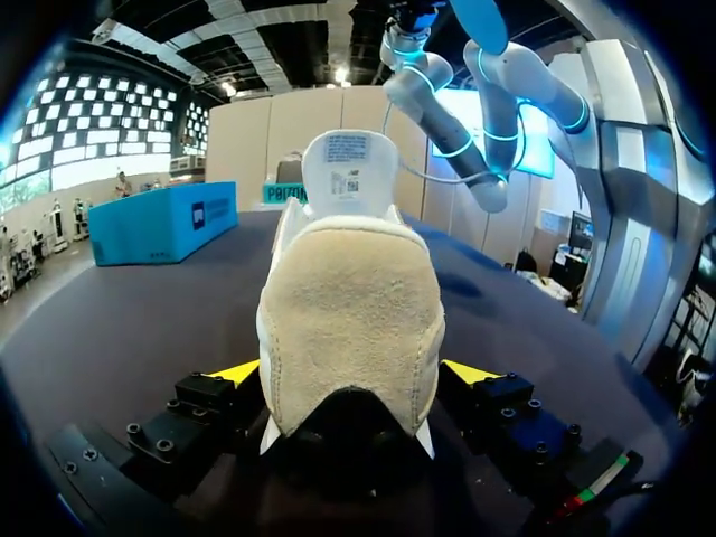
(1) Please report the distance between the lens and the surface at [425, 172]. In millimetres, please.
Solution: 1988 millimetres
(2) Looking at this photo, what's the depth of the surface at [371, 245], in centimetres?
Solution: 7 centimetres
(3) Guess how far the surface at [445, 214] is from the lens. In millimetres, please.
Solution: 2162 millimetres
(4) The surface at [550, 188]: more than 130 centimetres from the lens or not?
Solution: yes
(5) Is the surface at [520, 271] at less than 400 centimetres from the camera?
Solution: yes
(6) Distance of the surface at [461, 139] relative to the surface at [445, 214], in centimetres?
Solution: 186 centimetres
